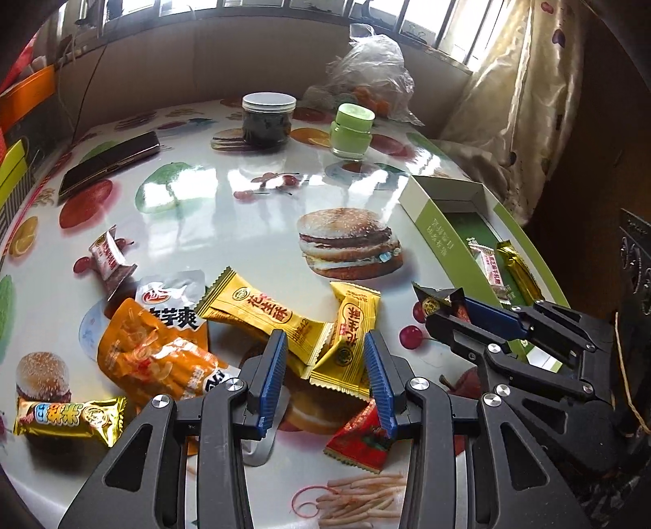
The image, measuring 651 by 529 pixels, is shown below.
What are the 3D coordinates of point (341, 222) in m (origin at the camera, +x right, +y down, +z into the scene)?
(0.016, -0.047, 0.227)

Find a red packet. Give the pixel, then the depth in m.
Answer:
(360, 436), 0.121 m

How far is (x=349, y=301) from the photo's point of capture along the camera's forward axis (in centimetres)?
15.5

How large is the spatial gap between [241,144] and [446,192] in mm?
269

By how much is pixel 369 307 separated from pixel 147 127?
1.461 ft

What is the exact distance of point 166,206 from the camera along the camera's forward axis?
7.81 inches

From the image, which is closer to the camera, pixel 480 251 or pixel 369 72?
pixel 480 251

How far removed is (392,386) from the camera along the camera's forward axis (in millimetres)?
77

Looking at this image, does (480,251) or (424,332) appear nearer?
(424,332)

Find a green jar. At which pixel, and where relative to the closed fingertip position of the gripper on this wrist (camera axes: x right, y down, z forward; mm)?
[352, 129], offset (37, -214, 144)

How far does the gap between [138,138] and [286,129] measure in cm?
22.4

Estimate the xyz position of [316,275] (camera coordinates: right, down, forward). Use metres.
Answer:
(-0.005, 0.001, 0.188)

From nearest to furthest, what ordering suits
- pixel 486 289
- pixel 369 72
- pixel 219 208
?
pixel 486 289 < pixel 219 208 < pixel 369 72

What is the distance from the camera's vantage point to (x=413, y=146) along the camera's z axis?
0.388m

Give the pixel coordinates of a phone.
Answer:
[110,162]

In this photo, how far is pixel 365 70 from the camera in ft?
1.142

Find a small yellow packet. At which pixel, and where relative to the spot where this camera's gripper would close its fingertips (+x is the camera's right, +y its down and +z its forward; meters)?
(345, 350), offset (0.013, 0.008, 0.006)

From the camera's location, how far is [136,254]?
16.3 centimetres

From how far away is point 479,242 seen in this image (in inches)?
10.12

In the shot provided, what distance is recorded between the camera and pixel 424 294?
5.91 inches

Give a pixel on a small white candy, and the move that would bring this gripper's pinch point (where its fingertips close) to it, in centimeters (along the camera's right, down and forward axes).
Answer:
[110,256], offset (-15.9, -4.7, 0.7)

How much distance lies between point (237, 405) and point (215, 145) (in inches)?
12.34

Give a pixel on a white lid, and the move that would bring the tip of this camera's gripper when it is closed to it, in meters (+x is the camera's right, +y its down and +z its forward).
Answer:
(269,100), offset (-0.067, -0.252, 0.124)
